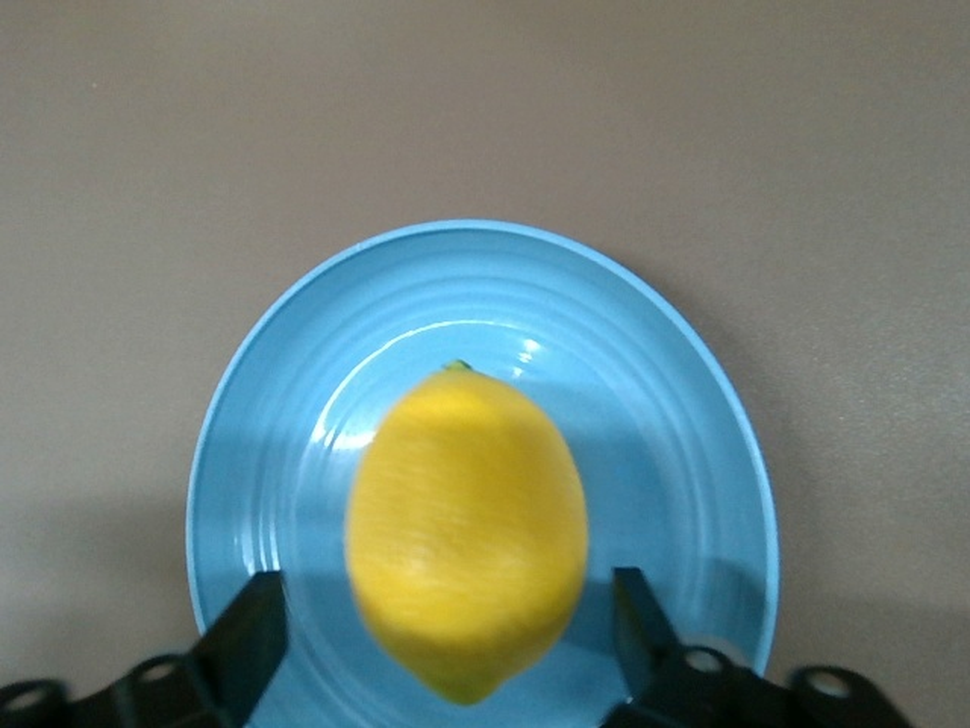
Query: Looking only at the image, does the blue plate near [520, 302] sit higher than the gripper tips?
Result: yes
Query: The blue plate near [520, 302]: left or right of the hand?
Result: right
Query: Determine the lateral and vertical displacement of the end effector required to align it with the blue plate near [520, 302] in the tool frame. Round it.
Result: 2 cm right / 8 cm up
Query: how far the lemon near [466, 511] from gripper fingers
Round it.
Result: 4 cm
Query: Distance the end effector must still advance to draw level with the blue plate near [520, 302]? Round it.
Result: 3 cm
